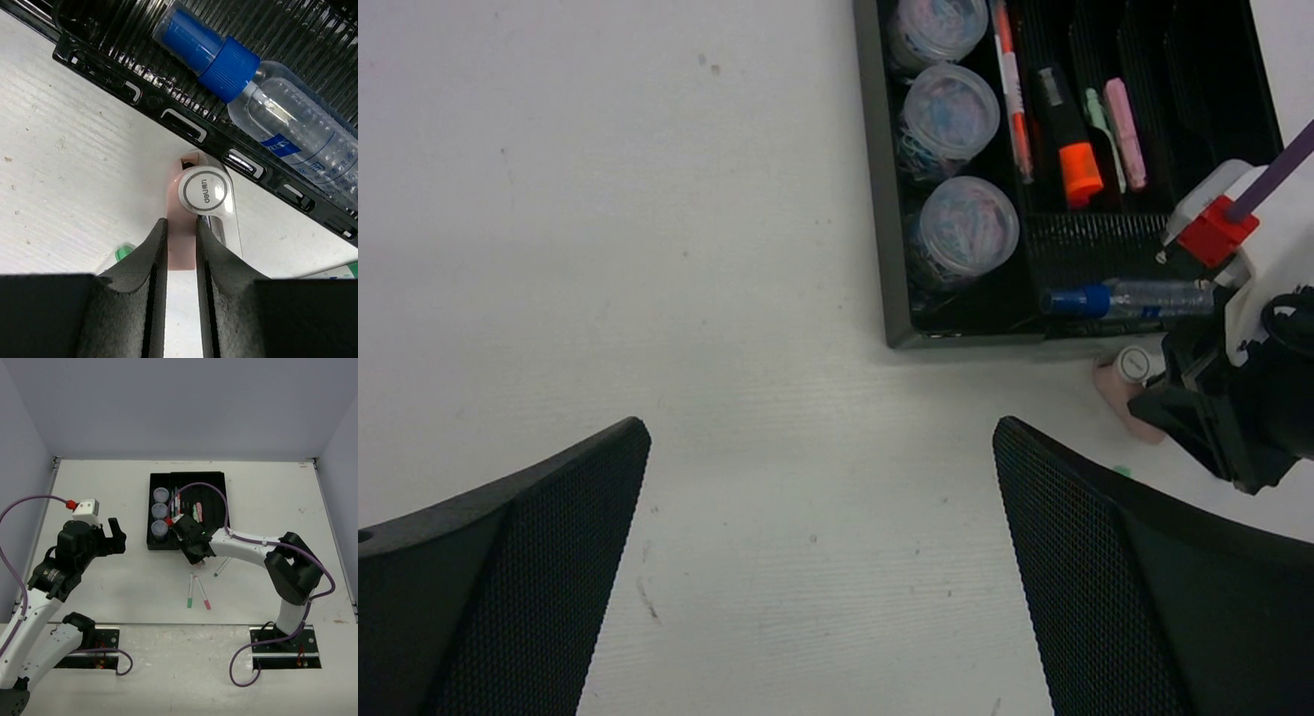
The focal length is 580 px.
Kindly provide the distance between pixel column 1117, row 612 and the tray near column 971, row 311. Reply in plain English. Best guess: 313 millimeters.
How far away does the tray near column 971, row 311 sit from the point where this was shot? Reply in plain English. 384 millimeters or so.
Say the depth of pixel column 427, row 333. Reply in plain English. 322 millimeters.
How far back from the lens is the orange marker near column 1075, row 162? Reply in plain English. Roughly 389 millimeters from the viewpoint.
